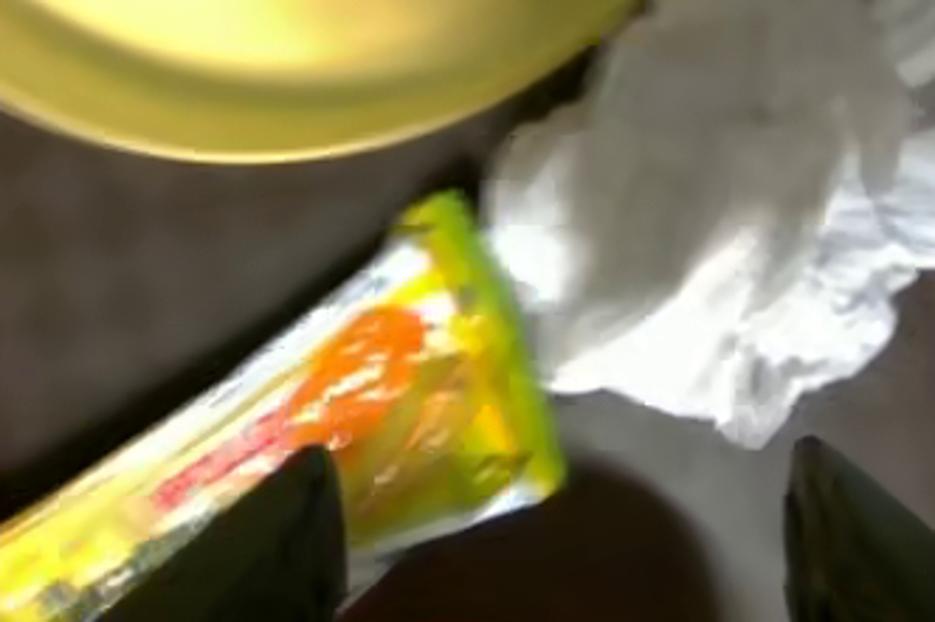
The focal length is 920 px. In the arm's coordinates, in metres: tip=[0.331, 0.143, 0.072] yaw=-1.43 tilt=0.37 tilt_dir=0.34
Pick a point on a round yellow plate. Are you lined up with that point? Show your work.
Round yellow plate: pixel (294, 21)
Where the gripper would land: (573, 371)
Error right in the image ≈ -0.051 m
Error up in the image ≈ 0.060 m
Image right, in the arm's axes = (cos(yaw), sin(yaw)) = (cos(-1.43), sin(-1.43)) = (0.140, -0.990)
Image up, in the arm's axes = (-sin(yaw), cos(yaw)) = (0.990, 0.140)
Move = error right * image right + error up * image up = -0.051 * (0.140, -0.990) + 0.060 * (0.990, 0.140) = (0.052, 0.059) m
Target = tip + move = (0.331, 0.143) + (0.052, 0.059) = (0.383, 0.202) m
Distance to move = sqrt(0.052^2 + 0.059^2) = 0.079 m
Lined up (within 0.02 m)? 0.079 >= 0.02, so no
